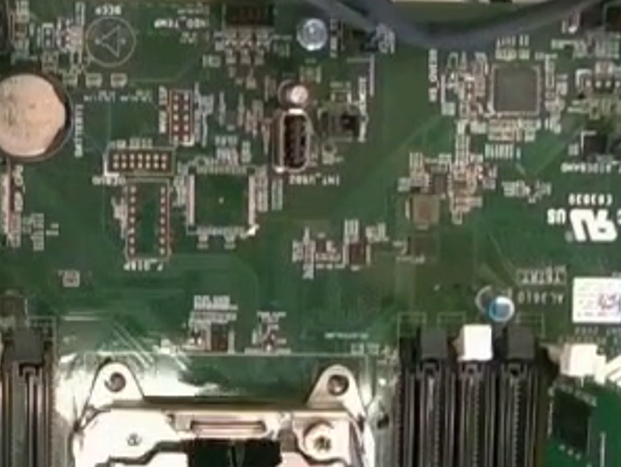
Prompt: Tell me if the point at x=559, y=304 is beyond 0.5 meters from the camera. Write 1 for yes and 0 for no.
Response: 0

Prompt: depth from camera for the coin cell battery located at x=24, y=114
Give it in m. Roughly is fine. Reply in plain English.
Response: 0.19 meters from the camera.

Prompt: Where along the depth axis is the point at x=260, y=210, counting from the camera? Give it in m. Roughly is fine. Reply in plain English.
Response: I'd estimate 0.21 meters.

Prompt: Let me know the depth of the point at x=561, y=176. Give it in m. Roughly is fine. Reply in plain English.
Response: The camera is 0.22 meters from the point at x=561, y=176.

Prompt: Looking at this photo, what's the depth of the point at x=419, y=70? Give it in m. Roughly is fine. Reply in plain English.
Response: Roughly 0.21 meters from the viewpoint.

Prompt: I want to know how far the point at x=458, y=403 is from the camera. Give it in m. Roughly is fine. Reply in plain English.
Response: About 0.22 meters from the camera.

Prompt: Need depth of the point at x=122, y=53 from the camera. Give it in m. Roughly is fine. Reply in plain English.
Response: It's about 0.20 meters away.

